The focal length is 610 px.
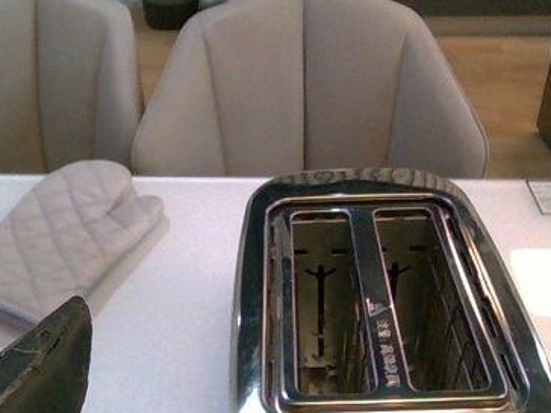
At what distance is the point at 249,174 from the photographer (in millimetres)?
908

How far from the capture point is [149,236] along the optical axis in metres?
0.675

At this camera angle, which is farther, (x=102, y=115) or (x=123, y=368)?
(x=102, y=115)

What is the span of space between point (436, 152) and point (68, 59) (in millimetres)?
572

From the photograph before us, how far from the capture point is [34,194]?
0.697 meters

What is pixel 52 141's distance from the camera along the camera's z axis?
3.248ft

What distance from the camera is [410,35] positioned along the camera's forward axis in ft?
2.845

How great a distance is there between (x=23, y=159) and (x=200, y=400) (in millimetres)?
663

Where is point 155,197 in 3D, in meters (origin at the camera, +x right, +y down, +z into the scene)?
(-0.140, -0.011, 0.706)

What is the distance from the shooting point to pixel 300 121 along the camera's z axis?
0.905 meters

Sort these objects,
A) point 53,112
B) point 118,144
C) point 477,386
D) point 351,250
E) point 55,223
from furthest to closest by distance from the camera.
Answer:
1. point 53,112
2. point 118,144
3. point 55,223
4. point 351,250
5. point 477,386

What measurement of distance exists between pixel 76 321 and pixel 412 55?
32.95 inches

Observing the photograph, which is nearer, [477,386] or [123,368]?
[477,386]

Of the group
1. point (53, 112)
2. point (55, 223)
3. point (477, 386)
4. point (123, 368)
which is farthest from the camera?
point (53, 112)

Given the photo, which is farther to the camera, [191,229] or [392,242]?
[191,229]

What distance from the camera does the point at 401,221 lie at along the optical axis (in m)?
0.394

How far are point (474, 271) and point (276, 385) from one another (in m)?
0.139

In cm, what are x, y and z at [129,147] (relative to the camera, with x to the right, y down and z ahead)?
(-20.6, -8.4, 85.5)

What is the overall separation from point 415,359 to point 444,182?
128 millimetres

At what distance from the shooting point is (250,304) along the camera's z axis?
0.322 meters

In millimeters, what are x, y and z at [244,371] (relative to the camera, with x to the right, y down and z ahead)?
(-14, 77, 284)

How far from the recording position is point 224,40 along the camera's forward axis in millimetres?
865

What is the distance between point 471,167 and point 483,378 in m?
0.570
